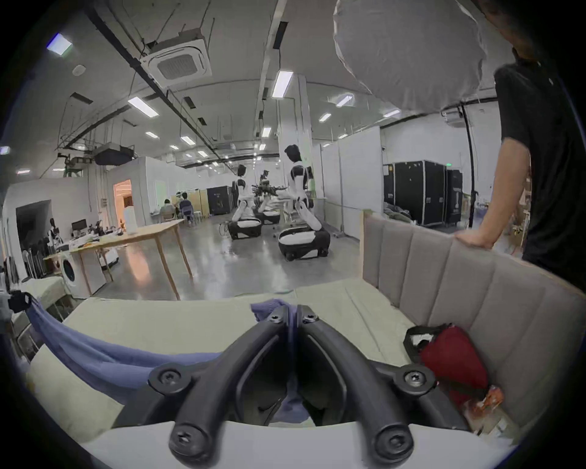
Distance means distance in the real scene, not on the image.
the spot at pixel (421, 328) to the spot at pixel (184, 154) dist ... 9.28 m
relative depth the spot at pixel (224, 266) wrt the spot at pixel (151, 320) ... 1.78 m
deeper of the spot at pixel (327, 93) and the spot at pixel (421, 328) ... the spot at pixel (327, 93)
Euclidean distance the spot at pixel (348, 228) to the spot at pixel (224, 266) ... 2.17 m
distant one of the spot at pixel (348, 228), the spot at pixel (295, 265) ... the spot at pixel (348, 228)
the spot at pixel (184, 154) distance to camera ... 6.61 m
line length the spot at pixel (151, 320) to the spot at pixel (295, 265) ... 1.77 m
